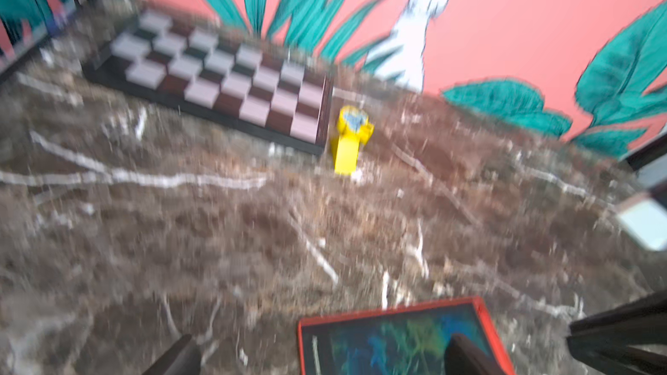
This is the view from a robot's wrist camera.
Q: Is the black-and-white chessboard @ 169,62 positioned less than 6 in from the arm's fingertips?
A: no
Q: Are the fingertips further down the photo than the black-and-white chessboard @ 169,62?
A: yes
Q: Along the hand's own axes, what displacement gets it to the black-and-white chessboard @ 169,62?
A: left by 7.1 in / up by 2.2 in / forward by 12.0 in
